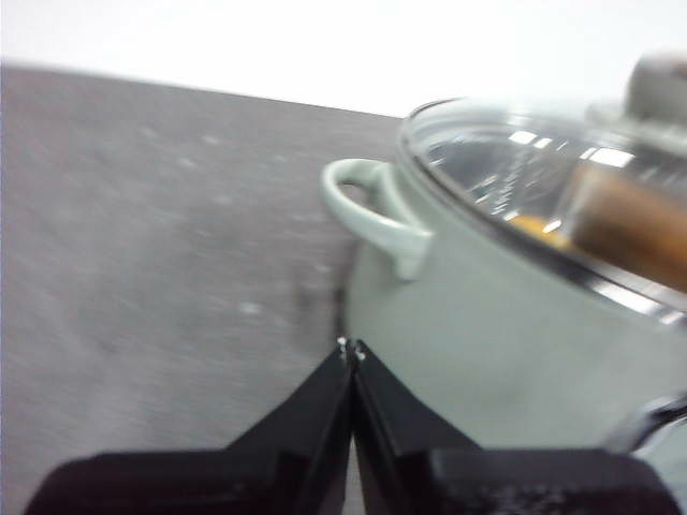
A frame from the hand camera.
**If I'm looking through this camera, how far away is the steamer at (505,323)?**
182 mm.

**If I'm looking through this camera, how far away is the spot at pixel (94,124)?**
518 mm.

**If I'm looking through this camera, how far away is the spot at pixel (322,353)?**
302 mm.

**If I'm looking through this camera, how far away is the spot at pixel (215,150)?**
527 mm.

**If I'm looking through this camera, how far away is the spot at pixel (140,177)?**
442 mm.

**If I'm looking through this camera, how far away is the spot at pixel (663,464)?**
191 mm.

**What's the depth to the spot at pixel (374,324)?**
243 mm.

